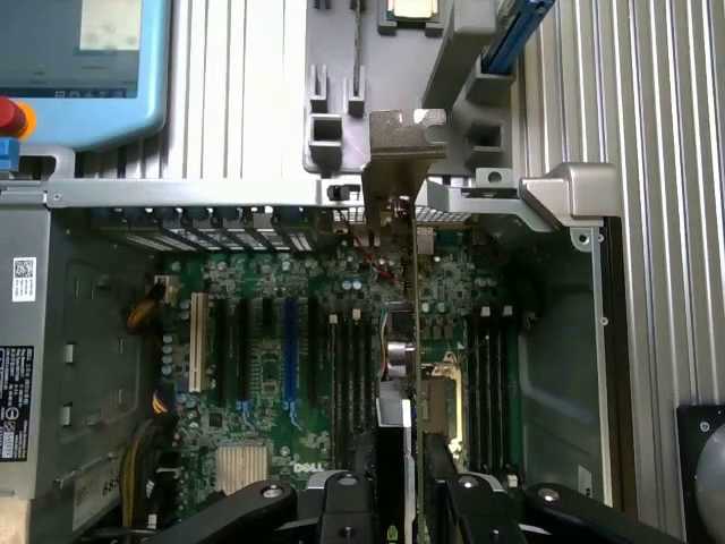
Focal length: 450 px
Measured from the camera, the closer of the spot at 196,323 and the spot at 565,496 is the spot at 565,496.
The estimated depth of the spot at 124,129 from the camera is 39 centimetres.
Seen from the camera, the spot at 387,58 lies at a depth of 45 centimetres.
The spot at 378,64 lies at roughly 44 centimetres from the camera.
